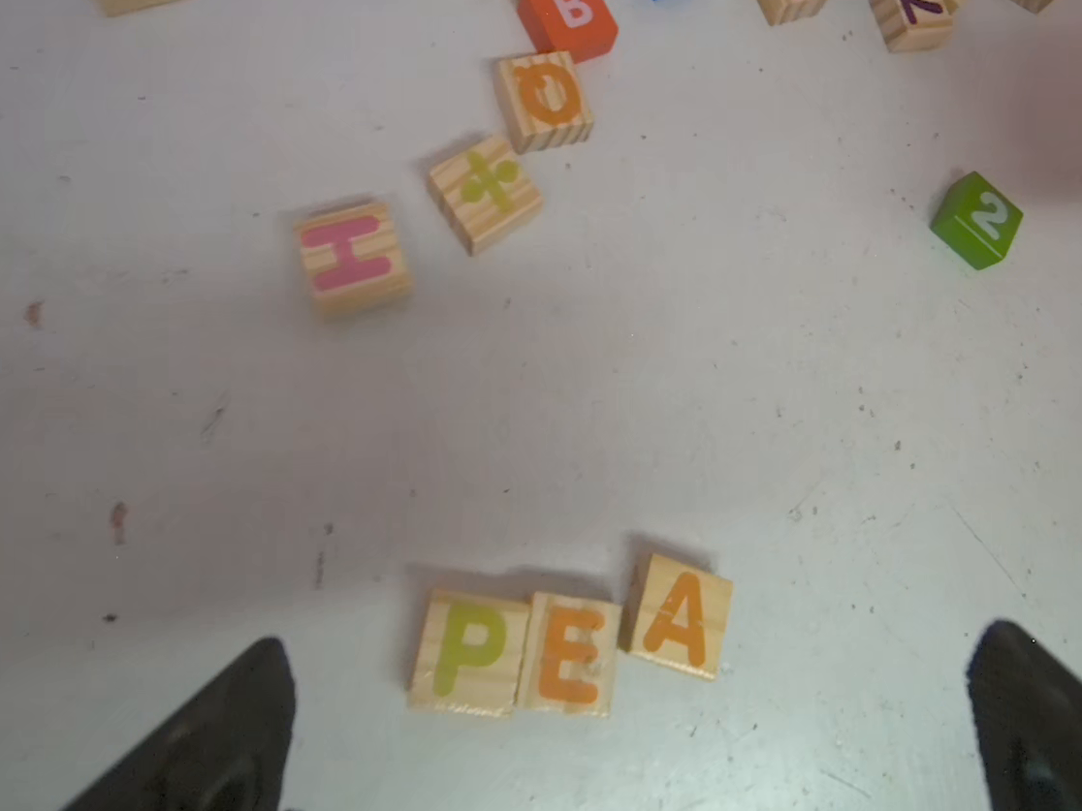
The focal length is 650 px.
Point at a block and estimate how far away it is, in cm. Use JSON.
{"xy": [678, 616], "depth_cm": 20.7}
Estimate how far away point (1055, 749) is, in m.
0.072
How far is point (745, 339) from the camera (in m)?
0.255
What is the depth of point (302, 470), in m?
0.200
